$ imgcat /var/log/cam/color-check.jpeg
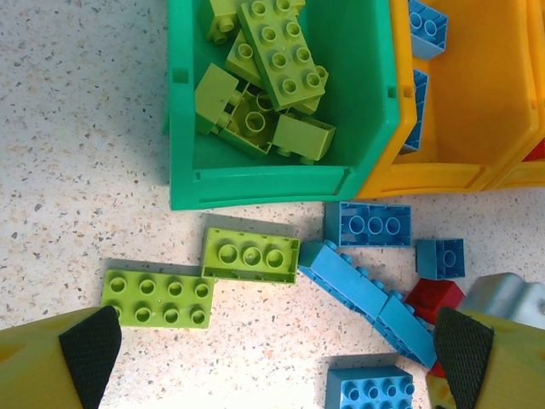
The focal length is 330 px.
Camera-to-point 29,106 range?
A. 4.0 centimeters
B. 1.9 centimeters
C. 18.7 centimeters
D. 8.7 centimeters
C
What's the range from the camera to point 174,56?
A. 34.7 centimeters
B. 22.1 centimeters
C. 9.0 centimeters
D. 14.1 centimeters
D
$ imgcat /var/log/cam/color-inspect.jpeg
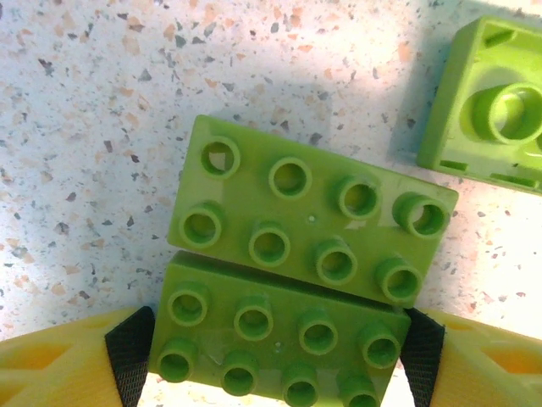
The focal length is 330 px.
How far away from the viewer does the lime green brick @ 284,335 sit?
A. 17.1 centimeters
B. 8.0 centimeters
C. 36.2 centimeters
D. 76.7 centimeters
B
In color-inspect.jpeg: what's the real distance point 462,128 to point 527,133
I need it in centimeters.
1.3 centimeters
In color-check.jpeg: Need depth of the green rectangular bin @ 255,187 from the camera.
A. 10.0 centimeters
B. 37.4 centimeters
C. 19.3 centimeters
C
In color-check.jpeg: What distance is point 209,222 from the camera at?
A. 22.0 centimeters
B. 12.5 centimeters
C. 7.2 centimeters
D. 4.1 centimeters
A
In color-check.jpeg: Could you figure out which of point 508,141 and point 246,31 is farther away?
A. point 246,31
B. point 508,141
B
